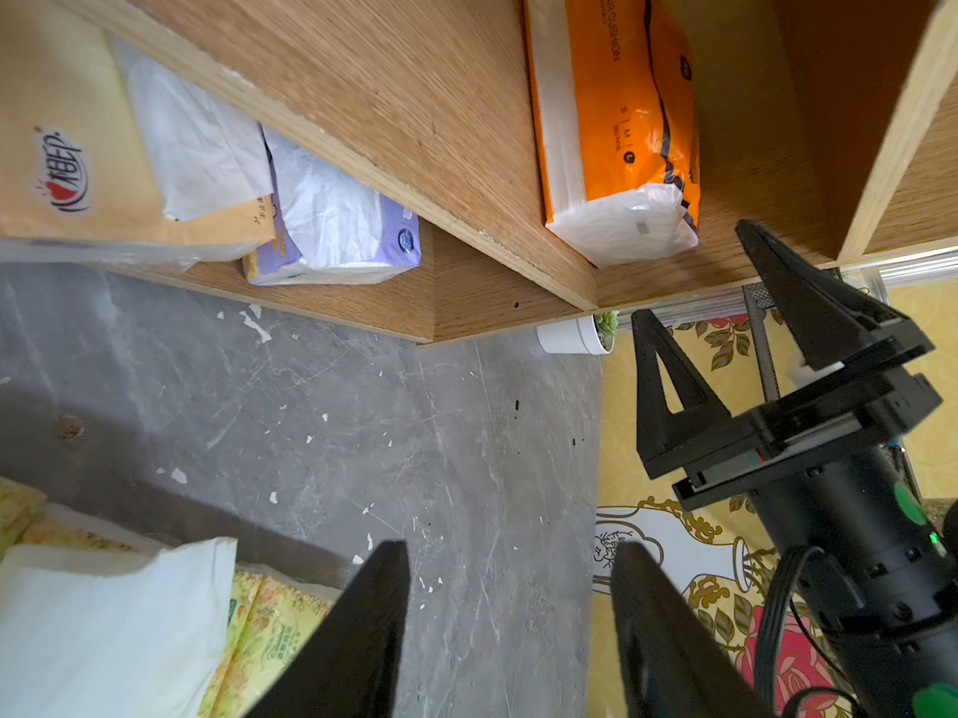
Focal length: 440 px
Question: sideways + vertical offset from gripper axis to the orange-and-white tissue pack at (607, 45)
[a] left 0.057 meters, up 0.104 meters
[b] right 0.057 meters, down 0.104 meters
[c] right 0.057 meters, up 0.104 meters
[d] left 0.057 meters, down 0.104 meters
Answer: [c]

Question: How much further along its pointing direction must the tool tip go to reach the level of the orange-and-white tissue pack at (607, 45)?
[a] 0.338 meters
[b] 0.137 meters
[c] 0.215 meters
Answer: [c]

